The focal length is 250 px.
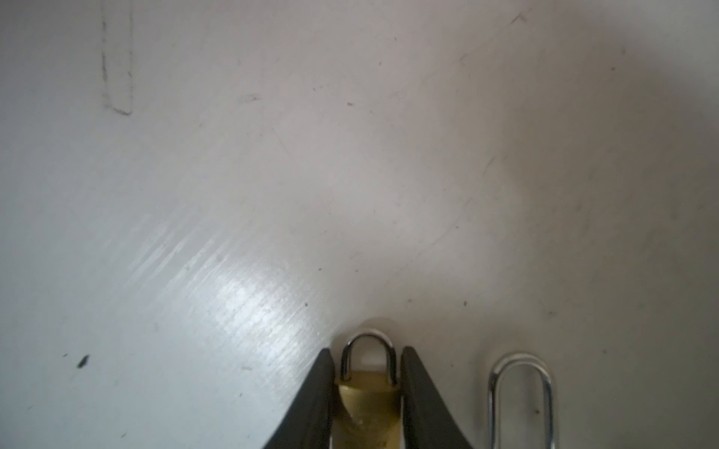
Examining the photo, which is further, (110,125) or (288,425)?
(110,125)

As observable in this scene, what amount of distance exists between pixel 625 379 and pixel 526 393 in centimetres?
3.8

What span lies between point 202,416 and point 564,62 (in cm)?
19.1

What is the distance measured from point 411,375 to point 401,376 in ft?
0.04

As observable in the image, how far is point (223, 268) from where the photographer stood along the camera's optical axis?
0.322 ft

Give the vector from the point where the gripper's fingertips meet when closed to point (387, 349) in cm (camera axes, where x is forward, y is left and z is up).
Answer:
(0.2, -0.8, 0.3)

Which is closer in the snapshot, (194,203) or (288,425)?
(288,425)

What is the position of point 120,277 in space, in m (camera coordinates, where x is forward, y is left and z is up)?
(0.098, 0.097, -0.022)

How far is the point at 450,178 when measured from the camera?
9.8cm

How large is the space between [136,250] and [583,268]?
0.17 meters

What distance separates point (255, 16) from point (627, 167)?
0.15 metres

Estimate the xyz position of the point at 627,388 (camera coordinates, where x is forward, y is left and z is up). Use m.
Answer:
(0.097, -0.100, -0.062)

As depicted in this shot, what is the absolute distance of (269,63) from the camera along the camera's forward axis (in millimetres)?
98

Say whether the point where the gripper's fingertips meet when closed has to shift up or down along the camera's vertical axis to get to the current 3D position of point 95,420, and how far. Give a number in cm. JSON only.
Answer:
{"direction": "down", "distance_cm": 2.3}

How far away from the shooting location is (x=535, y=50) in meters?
0.10

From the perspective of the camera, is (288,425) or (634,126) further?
(634,126)

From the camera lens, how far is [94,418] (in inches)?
3.87

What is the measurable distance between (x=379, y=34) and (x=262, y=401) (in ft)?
0.47

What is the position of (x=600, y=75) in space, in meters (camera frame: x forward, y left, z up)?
(0.098, -0.090, 0.052)

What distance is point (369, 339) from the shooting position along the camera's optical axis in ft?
0.32

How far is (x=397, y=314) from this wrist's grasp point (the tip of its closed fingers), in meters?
0.02

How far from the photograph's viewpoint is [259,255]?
0.10m

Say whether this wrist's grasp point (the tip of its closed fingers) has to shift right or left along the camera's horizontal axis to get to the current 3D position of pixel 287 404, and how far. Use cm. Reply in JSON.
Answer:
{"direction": "left", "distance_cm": 3.1}

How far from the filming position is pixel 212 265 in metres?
0.10

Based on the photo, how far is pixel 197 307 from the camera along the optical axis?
0.322 feet
